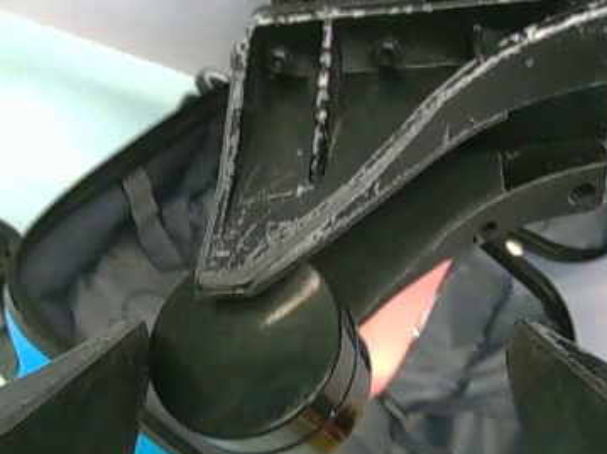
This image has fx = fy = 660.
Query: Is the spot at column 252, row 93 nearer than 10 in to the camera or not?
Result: yes
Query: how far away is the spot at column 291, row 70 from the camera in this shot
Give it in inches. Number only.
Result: 7.5
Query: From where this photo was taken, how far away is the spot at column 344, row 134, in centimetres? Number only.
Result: 17.3
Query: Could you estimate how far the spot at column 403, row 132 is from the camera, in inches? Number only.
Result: 6.3
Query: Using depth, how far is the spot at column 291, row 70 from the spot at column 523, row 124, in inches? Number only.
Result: 2.7
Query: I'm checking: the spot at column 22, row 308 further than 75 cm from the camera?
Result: no
